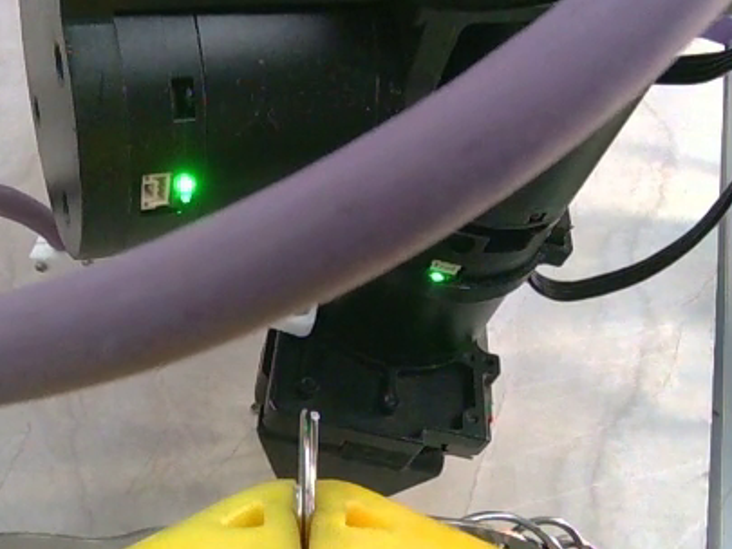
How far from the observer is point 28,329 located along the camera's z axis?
47 mm

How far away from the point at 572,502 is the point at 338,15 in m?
0.254

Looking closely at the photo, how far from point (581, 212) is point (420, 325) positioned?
0.264 metres

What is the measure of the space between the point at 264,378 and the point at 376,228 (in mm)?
159

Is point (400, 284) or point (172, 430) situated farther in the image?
point (172, 430)

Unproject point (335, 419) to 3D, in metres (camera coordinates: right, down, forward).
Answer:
(-0.008, 0.038, 0.185)

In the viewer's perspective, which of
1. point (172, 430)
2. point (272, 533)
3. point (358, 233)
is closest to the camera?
point (358, 233)

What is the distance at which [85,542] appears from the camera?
255 millimetres

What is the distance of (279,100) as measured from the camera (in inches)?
3.92

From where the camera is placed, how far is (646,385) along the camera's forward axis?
13.68 inches

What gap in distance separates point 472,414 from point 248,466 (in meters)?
0.123

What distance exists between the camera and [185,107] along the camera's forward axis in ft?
0.308

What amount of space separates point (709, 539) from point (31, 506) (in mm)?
270

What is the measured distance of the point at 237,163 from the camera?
0.329 feet

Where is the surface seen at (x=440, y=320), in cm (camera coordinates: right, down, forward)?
(1.9, 1.2, 18.6)

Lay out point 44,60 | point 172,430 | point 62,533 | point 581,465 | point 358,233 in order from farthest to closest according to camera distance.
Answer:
1. point 581,465
2. point 172,430
3. point 62,533
4. point 44,60
5. point 358,233

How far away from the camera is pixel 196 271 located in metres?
0.046

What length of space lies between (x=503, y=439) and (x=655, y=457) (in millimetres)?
67

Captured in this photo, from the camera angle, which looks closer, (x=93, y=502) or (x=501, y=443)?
(x=93, y=502)

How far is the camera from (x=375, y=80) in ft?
0.349

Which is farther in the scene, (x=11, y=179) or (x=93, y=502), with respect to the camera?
(x=11, y=179)

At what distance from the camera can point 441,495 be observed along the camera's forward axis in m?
0.293

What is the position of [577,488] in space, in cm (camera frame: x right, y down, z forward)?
(8.7, 8.9, 30.6)
